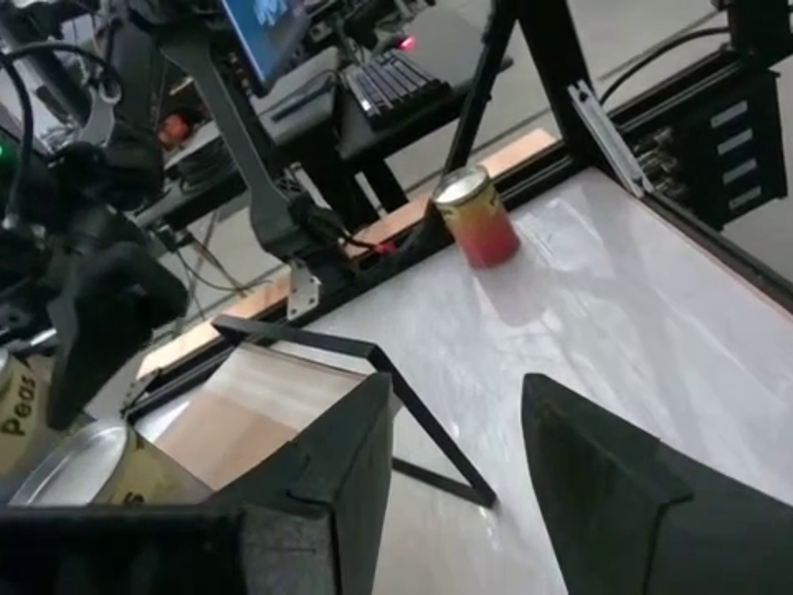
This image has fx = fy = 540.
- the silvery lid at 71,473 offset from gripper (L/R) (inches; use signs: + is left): +6.3
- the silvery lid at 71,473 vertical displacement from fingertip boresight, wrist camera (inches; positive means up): -3.8
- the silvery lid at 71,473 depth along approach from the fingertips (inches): 3.9
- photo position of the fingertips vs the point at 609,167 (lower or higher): lower
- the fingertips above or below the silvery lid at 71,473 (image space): above
